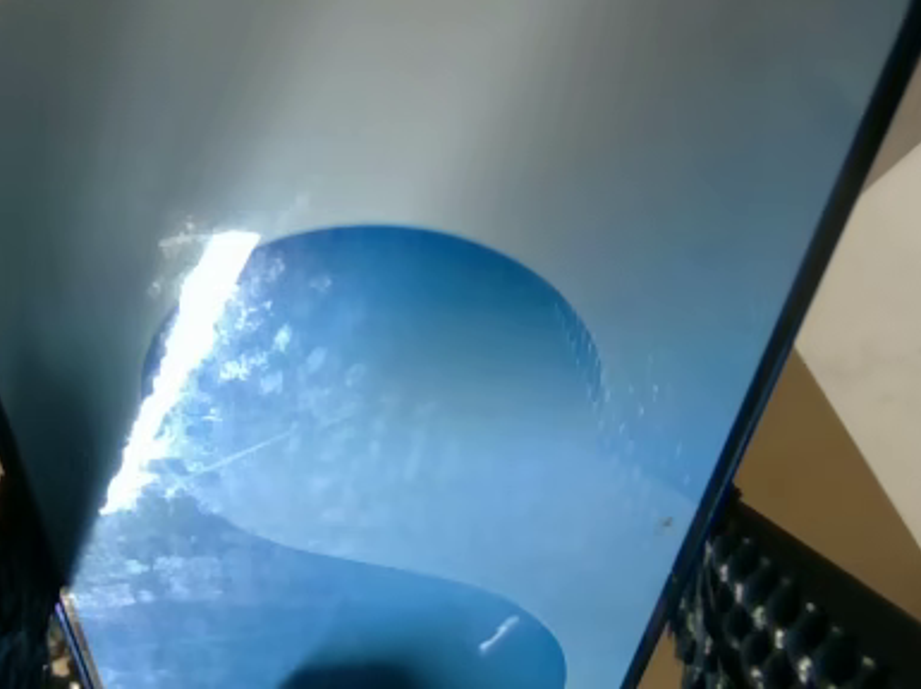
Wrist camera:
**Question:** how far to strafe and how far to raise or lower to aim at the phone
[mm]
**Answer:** Right 2 mm, up 53 mm

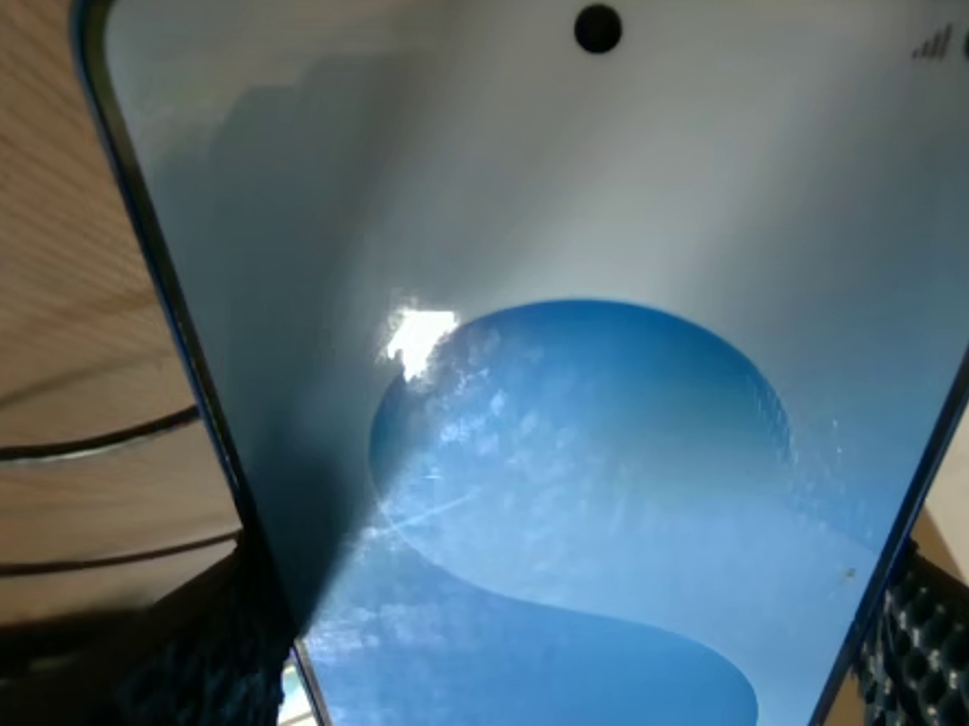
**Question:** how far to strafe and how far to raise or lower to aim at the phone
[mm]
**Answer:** Right 2 mm, up 53 mm

